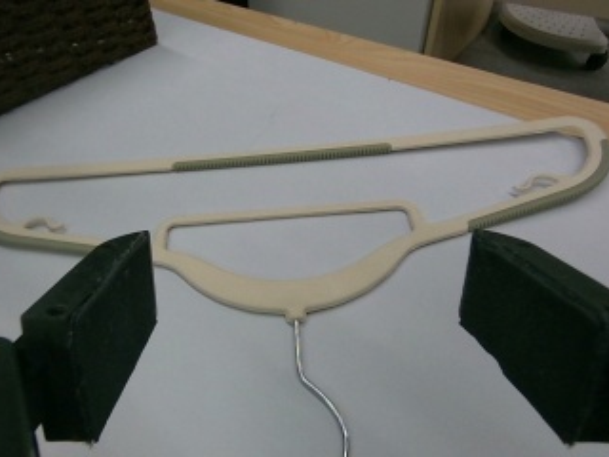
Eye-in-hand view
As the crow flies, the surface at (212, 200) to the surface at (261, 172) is 4.0 centimetres.
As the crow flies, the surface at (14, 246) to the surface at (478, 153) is 30.0 centimetres.
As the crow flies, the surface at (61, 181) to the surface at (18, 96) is 12.2 centimetres.
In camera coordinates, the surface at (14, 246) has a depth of 23.4 centimetres.
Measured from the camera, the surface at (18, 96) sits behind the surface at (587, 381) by 25.5 centimetres.
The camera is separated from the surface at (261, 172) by 27.6 centimetres.
